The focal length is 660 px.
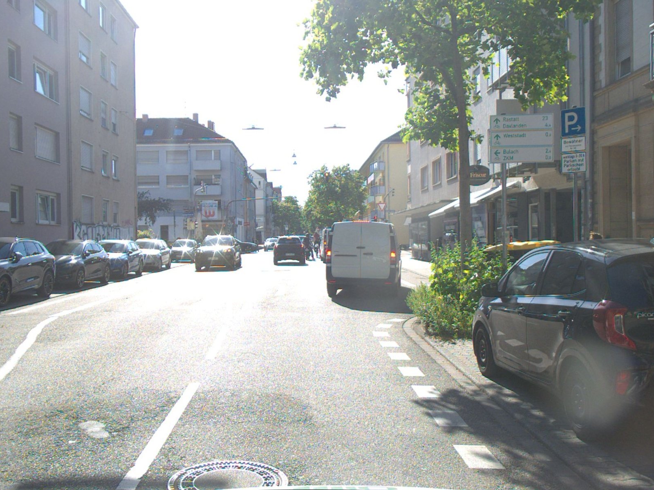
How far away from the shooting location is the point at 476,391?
6.96m

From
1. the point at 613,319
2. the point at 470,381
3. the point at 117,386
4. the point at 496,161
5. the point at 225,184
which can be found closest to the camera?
the point at 613,319

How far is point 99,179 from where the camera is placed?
37.4 meters

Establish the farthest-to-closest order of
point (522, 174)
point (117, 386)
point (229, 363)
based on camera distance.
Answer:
point (522, 174)
point (229, 363)
point (117, 386)

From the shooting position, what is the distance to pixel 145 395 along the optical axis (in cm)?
655

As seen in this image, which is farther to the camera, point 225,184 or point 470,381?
point 225,184

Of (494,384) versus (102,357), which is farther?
(102,357)

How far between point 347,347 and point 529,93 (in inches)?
195

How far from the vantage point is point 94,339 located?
1048cm

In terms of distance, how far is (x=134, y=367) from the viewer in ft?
26.4

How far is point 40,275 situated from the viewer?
1808 centimetres

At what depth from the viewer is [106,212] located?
39412 mm

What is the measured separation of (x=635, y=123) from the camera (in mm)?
15083

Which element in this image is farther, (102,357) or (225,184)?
(225,184)

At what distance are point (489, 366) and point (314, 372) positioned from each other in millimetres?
2015

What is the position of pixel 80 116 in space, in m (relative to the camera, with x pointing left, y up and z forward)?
(12.99, 6.48, 34.46)

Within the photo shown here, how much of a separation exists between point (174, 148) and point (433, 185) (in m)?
47.2

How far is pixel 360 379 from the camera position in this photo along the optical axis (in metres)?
7.39

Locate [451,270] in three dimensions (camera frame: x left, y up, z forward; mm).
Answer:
(-2308, -444, 12295)

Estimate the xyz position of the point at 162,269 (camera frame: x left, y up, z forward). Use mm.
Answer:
(8267, -1175, 32916)

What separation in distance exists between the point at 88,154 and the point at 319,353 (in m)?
30.4

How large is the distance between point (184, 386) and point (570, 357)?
386 cm

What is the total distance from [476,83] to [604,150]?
17.7 ft
